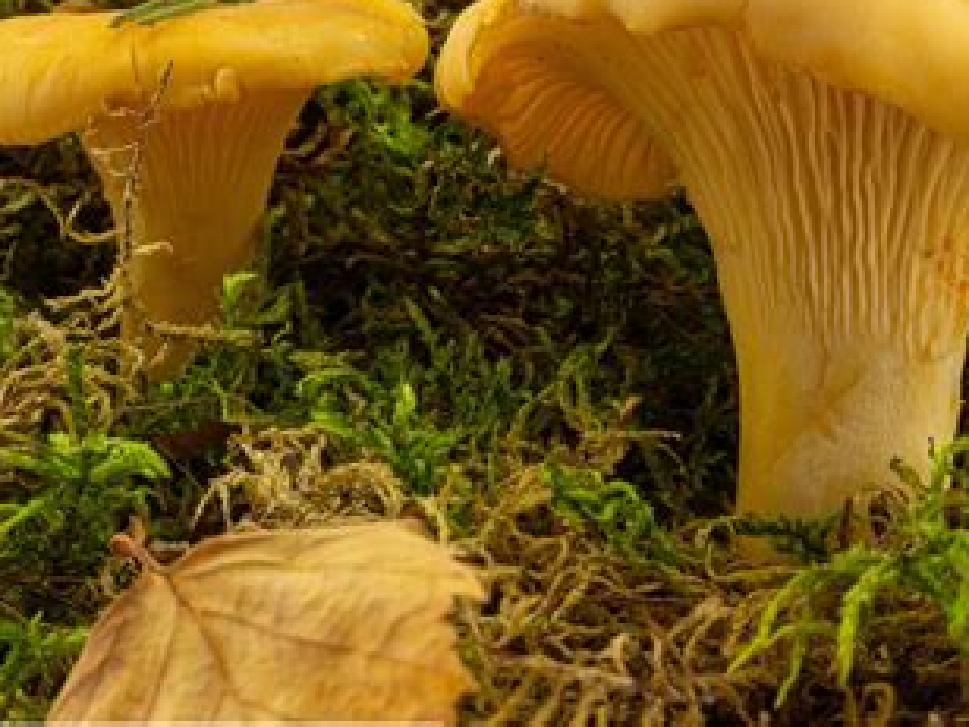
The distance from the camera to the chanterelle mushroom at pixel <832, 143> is 24cm.
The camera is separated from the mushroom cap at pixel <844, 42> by 21cm.
